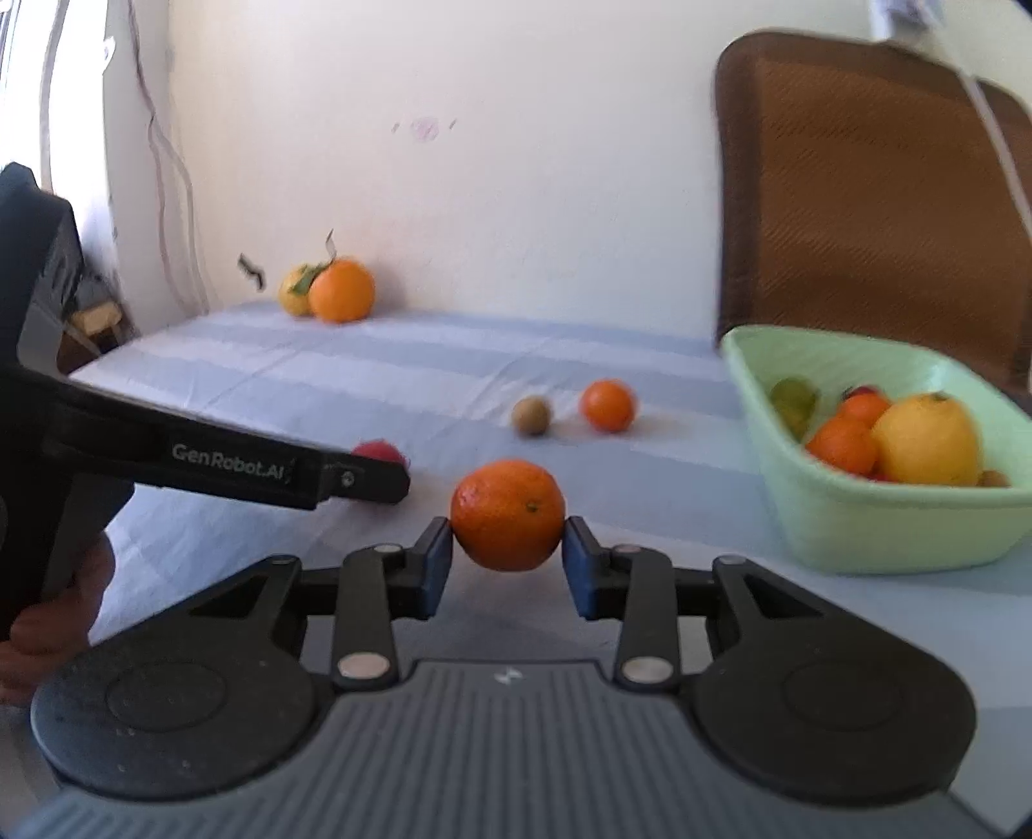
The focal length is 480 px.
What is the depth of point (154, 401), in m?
0.358
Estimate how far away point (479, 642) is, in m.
0.144
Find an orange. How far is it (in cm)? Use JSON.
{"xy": [507, 508], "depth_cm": 12.4}
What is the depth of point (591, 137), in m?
0.403
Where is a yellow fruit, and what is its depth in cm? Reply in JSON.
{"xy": [295, 304], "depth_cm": 54.2}
